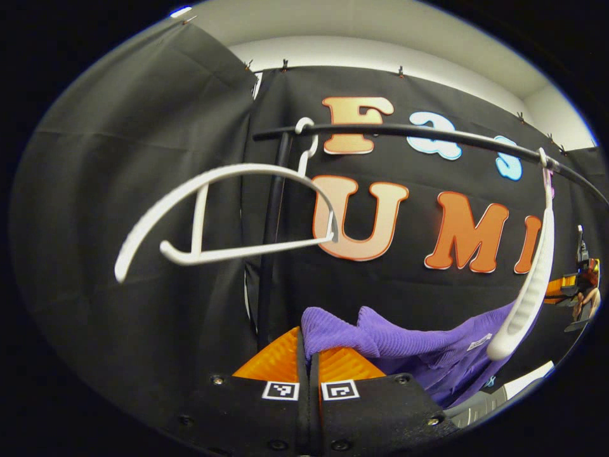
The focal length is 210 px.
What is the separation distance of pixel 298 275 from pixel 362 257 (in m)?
0.268

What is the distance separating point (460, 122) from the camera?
0.579 metres

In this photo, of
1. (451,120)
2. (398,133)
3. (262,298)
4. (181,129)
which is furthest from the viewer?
(451,120)

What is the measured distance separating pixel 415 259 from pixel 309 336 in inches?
27.27

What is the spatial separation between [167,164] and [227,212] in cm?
33.6

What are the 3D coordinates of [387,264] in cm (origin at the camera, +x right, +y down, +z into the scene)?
(30.5, 15.0, 69.3)

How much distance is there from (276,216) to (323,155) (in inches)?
21.95

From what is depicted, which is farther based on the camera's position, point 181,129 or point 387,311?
point 387,311

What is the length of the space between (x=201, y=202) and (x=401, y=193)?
69.1 cm

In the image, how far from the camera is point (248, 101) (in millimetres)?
777

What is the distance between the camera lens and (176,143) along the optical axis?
458 millimetres

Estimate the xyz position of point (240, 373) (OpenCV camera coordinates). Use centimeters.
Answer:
(-3.1, 7.7, 6.8)

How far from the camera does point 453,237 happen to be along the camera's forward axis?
620 mm

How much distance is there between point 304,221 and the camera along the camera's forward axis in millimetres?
762

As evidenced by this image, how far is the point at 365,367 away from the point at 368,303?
73.1 cm

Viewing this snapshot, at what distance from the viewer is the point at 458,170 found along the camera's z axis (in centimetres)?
59.8

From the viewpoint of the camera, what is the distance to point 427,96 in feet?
2.006

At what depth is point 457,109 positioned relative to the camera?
576 millimetres

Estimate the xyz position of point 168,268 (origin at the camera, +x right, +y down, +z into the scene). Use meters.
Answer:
(-0.402, 0.132, 0.488)

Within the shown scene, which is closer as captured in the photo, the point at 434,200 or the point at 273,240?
the point at 273,240

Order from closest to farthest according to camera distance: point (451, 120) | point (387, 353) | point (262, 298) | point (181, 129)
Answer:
point (387, 353), point (262, 298), point (181, 129), point (451, 120)

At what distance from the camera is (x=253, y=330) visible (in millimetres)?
879

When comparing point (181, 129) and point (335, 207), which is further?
point (335, 207)
